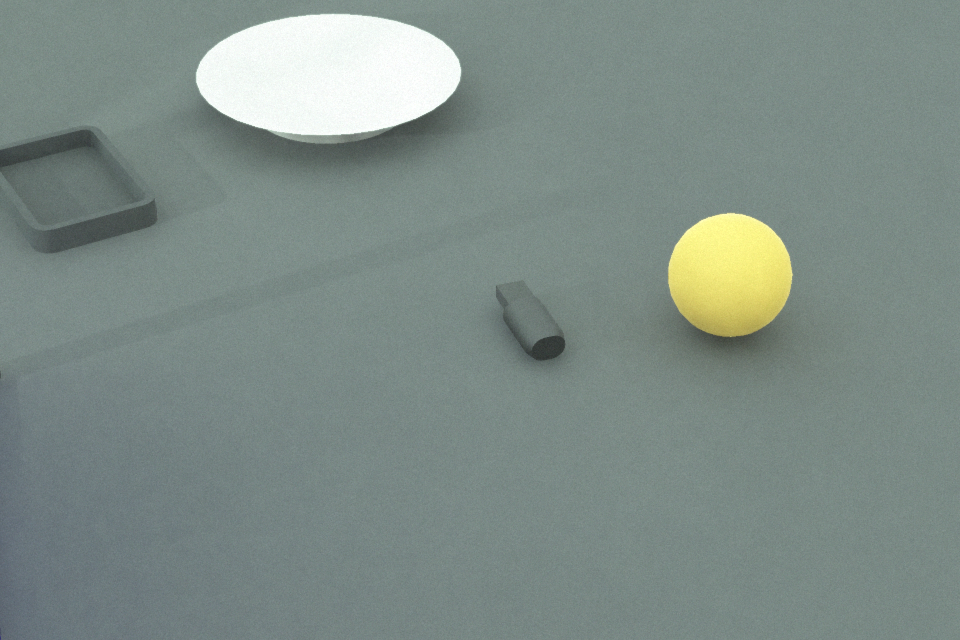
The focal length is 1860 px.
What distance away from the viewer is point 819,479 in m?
0.751

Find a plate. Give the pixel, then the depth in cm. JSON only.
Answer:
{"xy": [328, 76], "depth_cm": 102.9}

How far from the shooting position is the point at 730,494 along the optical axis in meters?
0.742

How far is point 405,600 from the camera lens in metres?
0.690

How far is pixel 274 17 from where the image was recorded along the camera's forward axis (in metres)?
1.100

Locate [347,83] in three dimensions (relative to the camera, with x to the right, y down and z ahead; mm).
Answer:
(-73, -130, 1022)

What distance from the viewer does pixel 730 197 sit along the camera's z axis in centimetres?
93.4

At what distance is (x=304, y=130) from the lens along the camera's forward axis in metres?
0.978

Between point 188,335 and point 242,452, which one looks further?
point 188,335

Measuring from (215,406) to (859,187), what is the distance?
35.8 cm

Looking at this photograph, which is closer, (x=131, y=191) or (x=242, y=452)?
(x=242, y=452)

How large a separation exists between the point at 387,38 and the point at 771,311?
0.332 m

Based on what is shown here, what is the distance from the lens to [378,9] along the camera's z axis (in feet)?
3.642

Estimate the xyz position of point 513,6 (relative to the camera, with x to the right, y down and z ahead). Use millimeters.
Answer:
(20, -188, 1116)

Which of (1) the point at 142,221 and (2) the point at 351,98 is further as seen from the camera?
(2) the point at 351,98

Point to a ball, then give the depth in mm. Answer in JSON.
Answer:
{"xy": [730, 275], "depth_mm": 797}

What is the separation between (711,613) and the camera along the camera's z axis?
0.686 metres

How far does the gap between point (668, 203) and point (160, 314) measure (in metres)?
0.260

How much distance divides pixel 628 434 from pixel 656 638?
12.0 cm
